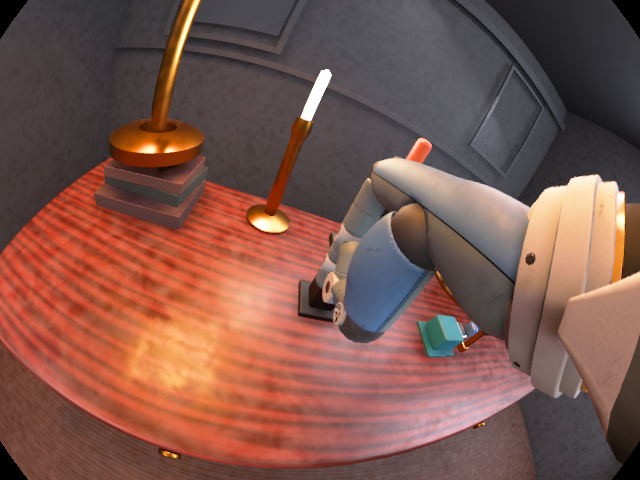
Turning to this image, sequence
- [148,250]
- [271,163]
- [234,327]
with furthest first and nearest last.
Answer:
[271,163], [148,250], [234,327]

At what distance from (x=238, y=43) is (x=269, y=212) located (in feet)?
4.950

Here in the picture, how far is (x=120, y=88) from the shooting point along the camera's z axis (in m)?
1.211

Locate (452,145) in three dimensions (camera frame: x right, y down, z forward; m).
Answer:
(1.274, -0.908, 1.802)

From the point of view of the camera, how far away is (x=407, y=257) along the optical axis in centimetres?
11.1

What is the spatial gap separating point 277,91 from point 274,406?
1.901 metres

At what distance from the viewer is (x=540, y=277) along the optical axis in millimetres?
45

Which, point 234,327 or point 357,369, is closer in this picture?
point 234,327

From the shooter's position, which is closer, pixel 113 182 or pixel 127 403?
pixel 127 403

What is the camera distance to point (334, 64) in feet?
4.550

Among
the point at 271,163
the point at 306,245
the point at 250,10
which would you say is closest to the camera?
the point at 306,245

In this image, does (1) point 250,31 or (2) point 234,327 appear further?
(1) point 250,31

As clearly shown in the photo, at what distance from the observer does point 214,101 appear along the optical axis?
4.922ft

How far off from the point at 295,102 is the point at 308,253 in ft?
4.810

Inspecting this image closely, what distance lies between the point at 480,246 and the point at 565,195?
0.038 meters

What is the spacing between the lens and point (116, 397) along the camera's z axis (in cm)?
19.1

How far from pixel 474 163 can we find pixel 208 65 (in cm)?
265.4

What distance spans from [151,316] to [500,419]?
2.591 metres

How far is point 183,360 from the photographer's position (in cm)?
30.4

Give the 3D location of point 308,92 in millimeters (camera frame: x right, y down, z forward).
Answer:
(-90, -1159, 1530)

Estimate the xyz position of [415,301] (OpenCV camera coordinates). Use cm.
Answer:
(31.6, 20.4, 69.0)

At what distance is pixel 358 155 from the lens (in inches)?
74.29

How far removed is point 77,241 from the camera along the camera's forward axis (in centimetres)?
32.4
